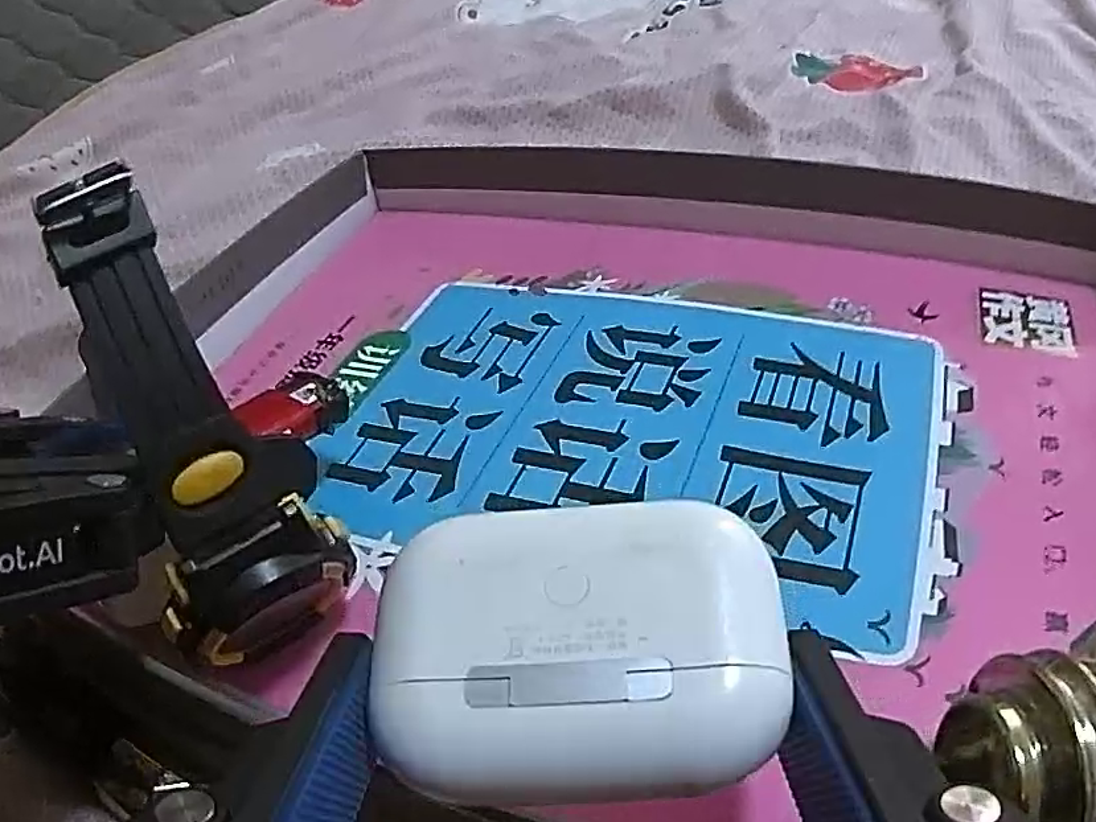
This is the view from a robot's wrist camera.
Any idea how wide the white earbud case located at <577, 652> is?
1) 16 cm
2) 11 cm
3) 8 cm
4) 6 cm
-> 4) 6 cm
Checking: how far is the brass knob located at <1092, 724> from my camera right now?
1) 4 cm
2) 9 cm
-> 2) 9 cm
